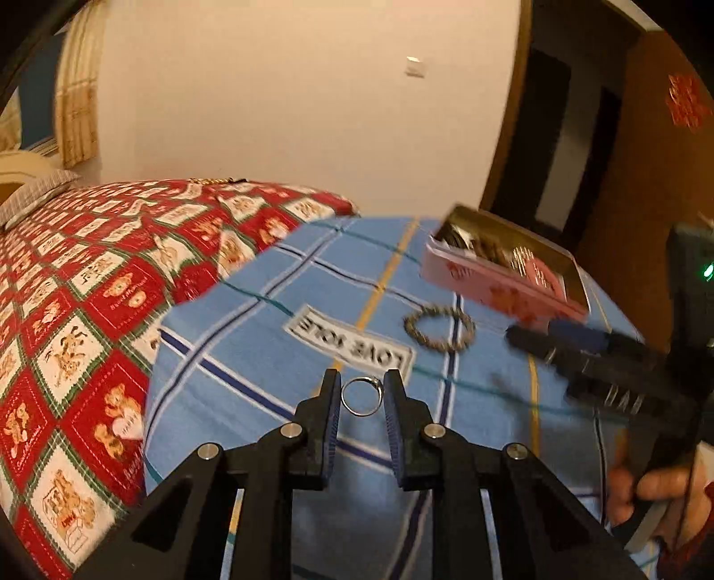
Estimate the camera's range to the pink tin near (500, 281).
about 0.250m
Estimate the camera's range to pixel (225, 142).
about 1.268m
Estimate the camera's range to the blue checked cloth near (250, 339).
about 0.177m
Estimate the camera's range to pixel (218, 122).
about 1.179m
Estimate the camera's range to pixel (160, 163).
about 1.393m
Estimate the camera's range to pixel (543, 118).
about 1.819m
